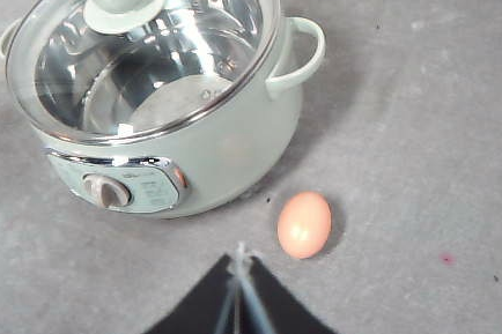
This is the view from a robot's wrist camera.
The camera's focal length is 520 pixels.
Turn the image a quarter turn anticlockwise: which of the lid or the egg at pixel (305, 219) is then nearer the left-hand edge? the lid
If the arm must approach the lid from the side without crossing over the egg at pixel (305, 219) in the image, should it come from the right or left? left
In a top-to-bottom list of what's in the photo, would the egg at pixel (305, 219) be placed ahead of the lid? no
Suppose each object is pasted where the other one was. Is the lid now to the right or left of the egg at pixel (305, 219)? right
